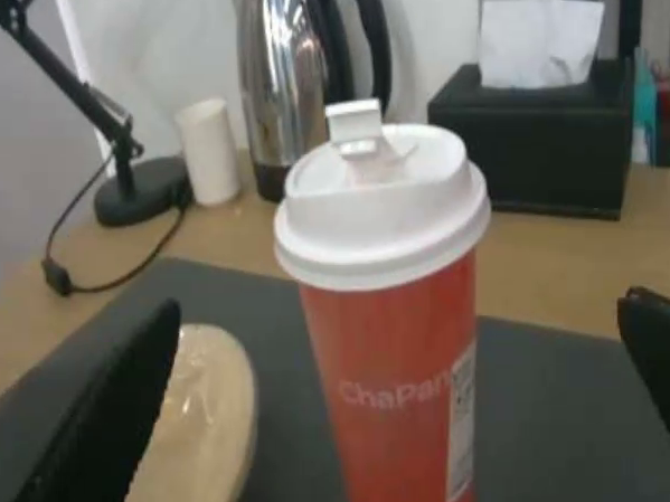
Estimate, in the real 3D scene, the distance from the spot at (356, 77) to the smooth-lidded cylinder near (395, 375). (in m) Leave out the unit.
0.557

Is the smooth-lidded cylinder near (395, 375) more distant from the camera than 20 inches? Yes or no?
no

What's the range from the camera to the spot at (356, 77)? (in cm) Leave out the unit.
72.5

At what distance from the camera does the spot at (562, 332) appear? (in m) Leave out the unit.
0.429

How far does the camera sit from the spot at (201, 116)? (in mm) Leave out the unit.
743

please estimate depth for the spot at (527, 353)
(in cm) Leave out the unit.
42.0

